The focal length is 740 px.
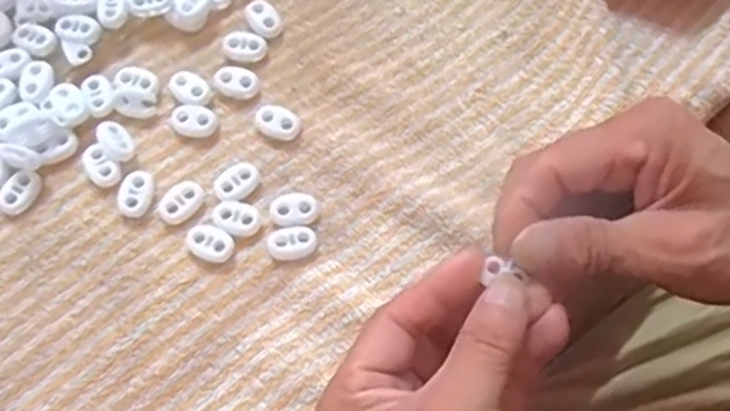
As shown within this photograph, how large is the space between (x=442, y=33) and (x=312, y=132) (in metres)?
0.086

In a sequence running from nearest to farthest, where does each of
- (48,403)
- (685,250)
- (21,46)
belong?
1. (685,250)
2. (48,403)
3. (21,46)

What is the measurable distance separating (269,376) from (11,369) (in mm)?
113

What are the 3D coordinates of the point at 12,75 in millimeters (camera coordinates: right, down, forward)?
(-171, -63, 360)

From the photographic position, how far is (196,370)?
32.3 cm

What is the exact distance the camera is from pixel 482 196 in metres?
0.353

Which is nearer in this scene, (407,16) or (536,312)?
(536,312)

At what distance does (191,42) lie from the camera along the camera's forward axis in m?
0.382

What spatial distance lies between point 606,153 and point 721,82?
139 millimetres

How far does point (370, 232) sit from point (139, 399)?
125mm

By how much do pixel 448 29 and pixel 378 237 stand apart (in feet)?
0.388

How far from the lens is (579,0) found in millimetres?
383

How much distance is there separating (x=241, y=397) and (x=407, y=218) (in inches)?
4.30

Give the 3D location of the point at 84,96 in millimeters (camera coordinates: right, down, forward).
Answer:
(-136, -53, 361)

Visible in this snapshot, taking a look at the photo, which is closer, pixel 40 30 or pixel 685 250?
pixel 685 250

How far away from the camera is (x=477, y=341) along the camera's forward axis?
26.3cm

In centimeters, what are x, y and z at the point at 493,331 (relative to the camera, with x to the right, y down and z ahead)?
(4.6, 4.5, 26.5)

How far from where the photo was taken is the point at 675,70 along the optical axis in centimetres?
37.4

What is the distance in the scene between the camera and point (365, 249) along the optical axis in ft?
1.127

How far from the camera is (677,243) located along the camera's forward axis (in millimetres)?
265

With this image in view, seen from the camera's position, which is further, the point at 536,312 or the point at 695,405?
the point at 695,405

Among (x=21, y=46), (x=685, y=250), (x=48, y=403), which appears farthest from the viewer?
(x=21, y=46)

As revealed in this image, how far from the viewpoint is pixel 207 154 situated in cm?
36.0
